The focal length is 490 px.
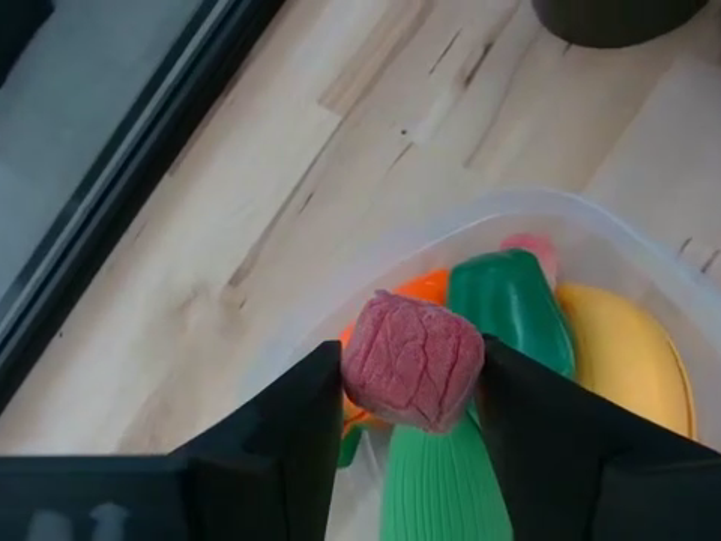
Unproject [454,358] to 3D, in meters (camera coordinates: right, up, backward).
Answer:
(0.017, -0.016, -0.089)

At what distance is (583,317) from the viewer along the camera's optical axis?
16.9cm

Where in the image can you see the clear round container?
(687,287)

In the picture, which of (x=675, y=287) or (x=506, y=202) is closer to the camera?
(x=675, y=287)

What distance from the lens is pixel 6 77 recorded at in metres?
2.181

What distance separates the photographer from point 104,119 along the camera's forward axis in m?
1.794

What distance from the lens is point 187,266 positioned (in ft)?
0.947

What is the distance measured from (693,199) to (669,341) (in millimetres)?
71

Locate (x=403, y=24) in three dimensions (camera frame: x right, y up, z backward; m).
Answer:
(0.024, 0.138, -0.273)

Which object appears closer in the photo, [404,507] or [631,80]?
[404,507]

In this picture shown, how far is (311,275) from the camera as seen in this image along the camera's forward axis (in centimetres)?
25.3

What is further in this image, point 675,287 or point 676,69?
point 676,69

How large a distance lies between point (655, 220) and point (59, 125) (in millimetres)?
2228

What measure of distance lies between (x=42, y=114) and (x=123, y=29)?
49.1cm

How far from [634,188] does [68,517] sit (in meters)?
0.221

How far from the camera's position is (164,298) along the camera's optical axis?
0.948 ft

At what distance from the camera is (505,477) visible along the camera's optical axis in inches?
3.41

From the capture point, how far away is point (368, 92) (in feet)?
0.885
